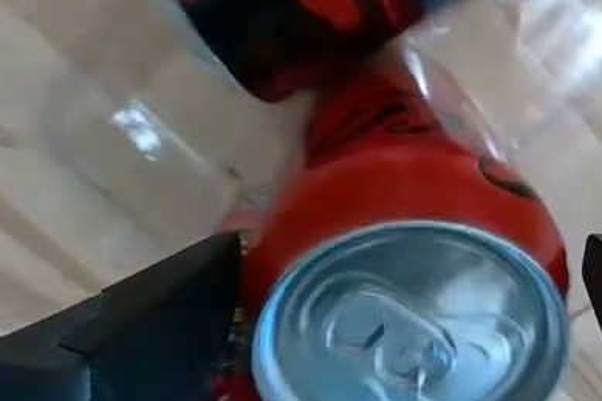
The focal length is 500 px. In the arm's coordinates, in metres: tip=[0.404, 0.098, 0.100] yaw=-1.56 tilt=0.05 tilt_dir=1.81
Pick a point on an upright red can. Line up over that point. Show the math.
Upright red can: pixel (404, 299)
Going straight down, the gripper lands at: (414, 254)
Offset right in the picture ≈ -0.003 m
Offset up in the picture ≈ 0.003 m
Picture right, in the arm's axes = (cos(yaw), sin(yaw)) = (cos(-1.56), sin(-1.56)) = (0.011, -1.000)
Picture up, in the arm's axes = (-sin(yaw), cos(yaw)) = (1.000, 0.011)
Move = offset right × picture right + offset up × picture up = -0.003 × (0.011, -1.000) + 0.003 × (1.000, 0.011) = (0.003, 0.003) m
New position = tip + move = (0.404, 0.098) + (0.003, 0.003) = (0.407, 0.101) m
Length of the move = √(0.003² + 0.003²) = 0.004 m
Lined up before the move (within 0.02 m)? 0.004 < 0.02, so yes
